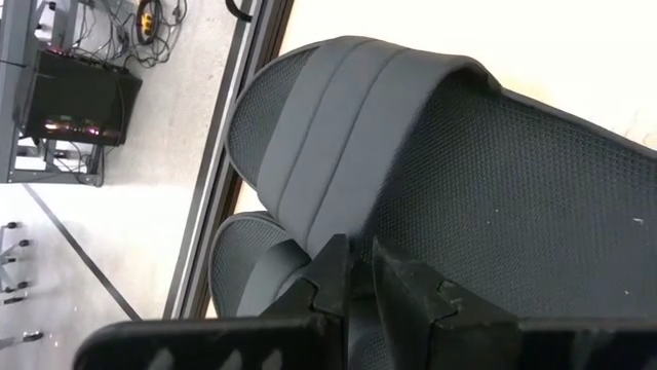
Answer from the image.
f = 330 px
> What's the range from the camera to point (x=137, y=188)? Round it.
2.11 m
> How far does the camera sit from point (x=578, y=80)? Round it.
0.15 m
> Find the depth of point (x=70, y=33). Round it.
2.07 m
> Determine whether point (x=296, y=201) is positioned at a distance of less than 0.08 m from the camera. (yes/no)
no
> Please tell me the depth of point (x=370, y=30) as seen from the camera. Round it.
0.22 m
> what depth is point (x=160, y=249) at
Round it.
1.95 m
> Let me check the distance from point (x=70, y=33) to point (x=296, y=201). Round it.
2.72 m
